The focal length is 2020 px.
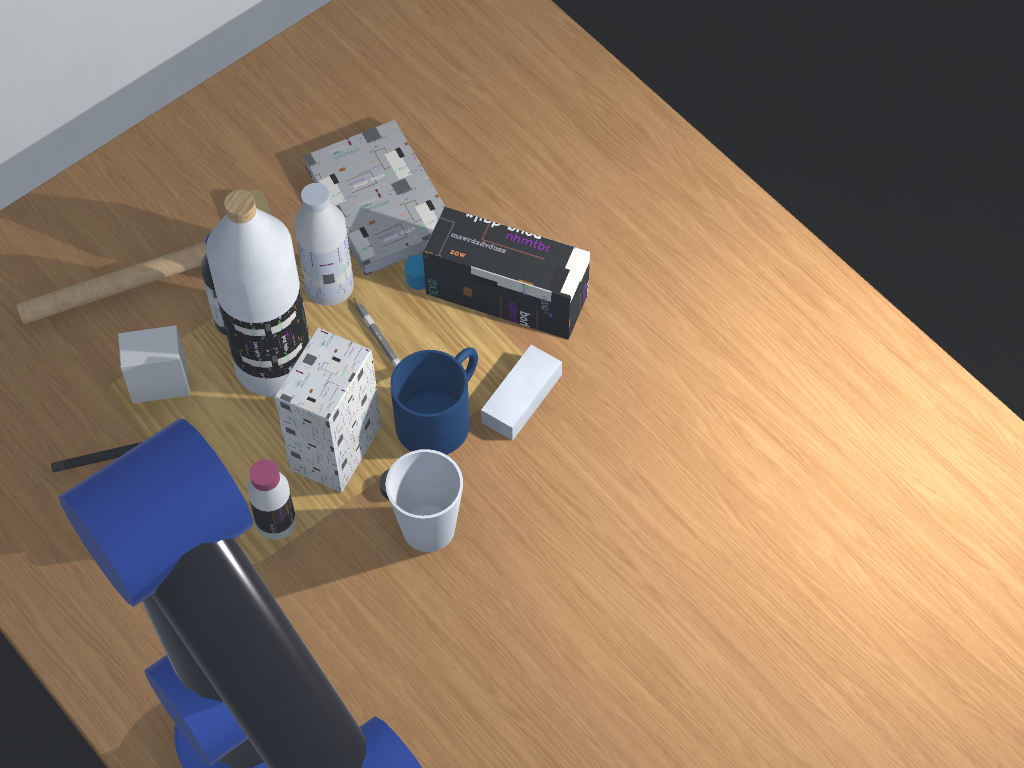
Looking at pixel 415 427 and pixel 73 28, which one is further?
pixel 73 28

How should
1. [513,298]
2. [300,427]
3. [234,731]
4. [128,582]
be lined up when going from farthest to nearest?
[513,298]
[300,427]
[234,731]
[128,582]

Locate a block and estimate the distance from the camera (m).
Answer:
(521, 392), 2.215 m

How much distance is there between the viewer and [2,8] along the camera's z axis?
2283 mm

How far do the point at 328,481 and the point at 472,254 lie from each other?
29.8 centimetres

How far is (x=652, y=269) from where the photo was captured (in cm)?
232.9

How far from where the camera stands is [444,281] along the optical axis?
2.27m

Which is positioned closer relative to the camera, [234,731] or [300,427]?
[234,731]

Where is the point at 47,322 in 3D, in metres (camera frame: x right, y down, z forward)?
(-0.528, -0.070, 2.300)

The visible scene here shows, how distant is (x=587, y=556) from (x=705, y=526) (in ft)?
0.43

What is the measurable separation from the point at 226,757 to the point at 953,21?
211.1 centimetres

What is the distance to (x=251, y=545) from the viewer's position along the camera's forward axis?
7.074ft

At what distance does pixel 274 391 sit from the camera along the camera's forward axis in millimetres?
2239

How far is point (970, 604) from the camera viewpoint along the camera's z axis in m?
2.12

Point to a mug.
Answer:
(432, 399)

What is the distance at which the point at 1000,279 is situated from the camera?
3246 mm

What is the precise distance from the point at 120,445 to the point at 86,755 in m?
0.80

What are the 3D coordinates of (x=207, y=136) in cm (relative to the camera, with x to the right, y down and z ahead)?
(-36.6, -29.8, 243.0)

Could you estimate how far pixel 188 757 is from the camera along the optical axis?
2002 mm
